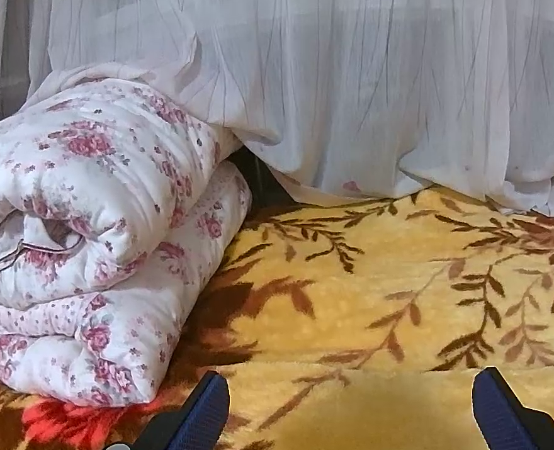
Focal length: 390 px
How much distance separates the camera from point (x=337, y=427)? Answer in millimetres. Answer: 286
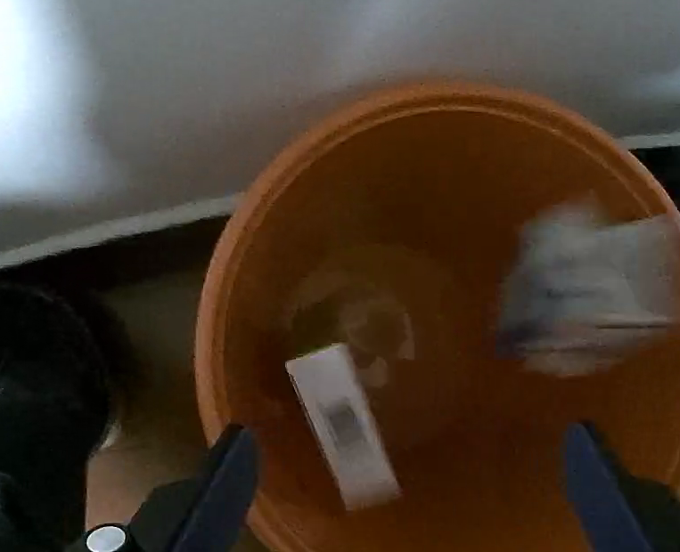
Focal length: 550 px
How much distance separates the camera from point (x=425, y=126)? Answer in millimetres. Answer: 234
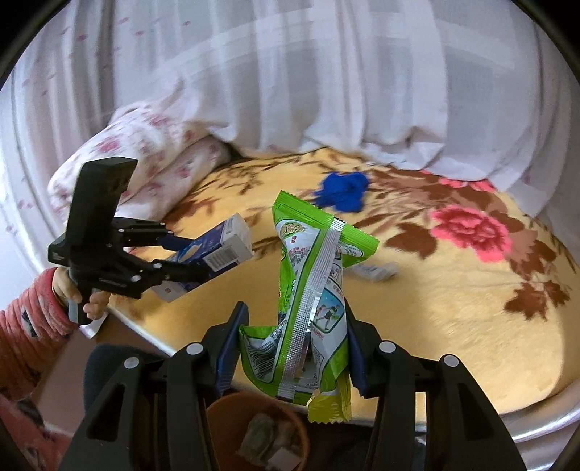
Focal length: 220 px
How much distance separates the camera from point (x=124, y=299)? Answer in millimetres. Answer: 315
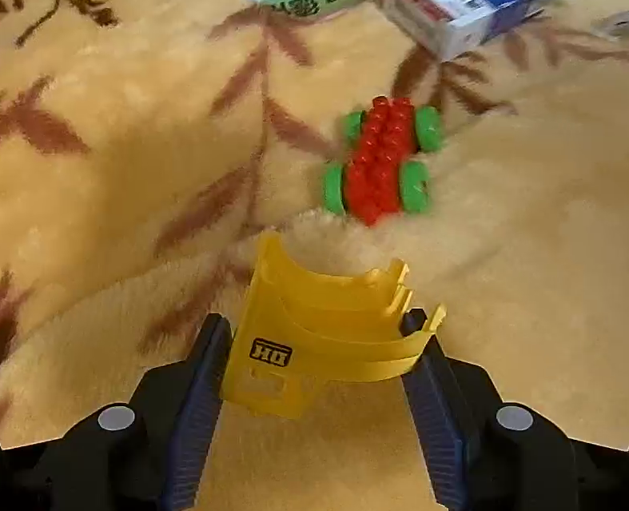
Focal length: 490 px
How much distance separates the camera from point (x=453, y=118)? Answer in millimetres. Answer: 222
